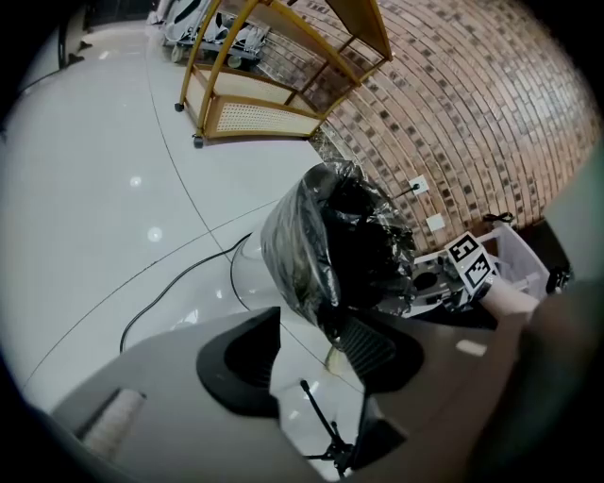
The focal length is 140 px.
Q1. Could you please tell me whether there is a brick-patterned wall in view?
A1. Yes, there is a brick-patterned wall in view.

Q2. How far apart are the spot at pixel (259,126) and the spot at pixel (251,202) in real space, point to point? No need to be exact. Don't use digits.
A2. thirty-two centimetres

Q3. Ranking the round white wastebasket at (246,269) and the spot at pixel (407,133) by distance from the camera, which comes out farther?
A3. the spot at pixel (407,133)

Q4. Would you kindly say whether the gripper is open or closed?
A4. It is open

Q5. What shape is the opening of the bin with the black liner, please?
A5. Roughly round

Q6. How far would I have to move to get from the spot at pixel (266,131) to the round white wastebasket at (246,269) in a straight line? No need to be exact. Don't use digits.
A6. fifty-five centimetres

